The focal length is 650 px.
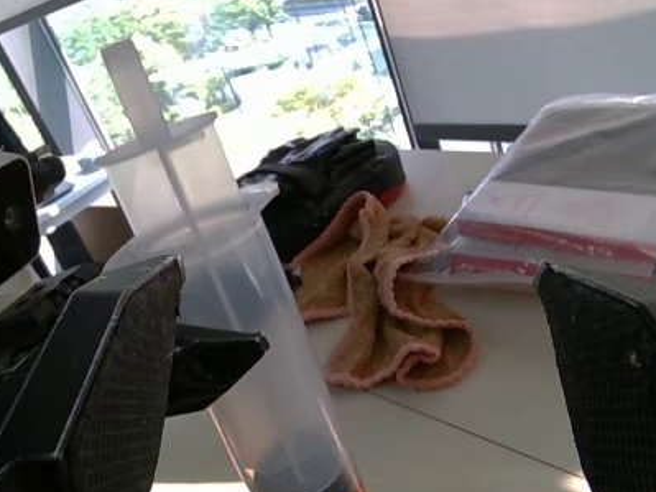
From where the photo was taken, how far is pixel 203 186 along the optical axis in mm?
187

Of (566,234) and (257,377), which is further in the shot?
(566,234)

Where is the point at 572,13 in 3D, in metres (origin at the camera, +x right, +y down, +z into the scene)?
(0.331, -0.315, 0.911)

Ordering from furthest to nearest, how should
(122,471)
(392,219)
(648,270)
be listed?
(392,219), (648,270), (122,471)

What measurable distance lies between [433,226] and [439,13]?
1.754ft

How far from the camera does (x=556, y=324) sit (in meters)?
0.10

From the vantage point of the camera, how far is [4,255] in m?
0.22

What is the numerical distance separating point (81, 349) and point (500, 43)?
104.0cm

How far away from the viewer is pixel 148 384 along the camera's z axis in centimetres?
8.2

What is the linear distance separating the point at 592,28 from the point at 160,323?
948mm

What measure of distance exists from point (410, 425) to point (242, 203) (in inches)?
12.80

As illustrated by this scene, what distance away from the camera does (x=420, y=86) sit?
1175 millimetres

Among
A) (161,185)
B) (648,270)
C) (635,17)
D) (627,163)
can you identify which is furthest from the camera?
(635,17)

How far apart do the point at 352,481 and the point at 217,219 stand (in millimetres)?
110

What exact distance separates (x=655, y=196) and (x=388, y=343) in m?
0.24

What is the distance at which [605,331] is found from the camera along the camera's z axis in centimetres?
8.5

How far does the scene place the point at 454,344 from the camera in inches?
20.92

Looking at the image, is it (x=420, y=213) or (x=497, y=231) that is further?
(x=420, y=213)

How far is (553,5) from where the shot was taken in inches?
36.45

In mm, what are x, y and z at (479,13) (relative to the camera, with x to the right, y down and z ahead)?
(230, -355, 1015)

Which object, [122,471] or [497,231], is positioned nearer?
[122,471]

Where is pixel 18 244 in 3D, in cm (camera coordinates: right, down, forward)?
(-11.1, -0.1, 22.5)

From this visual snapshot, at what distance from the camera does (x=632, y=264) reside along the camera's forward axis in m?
0.49
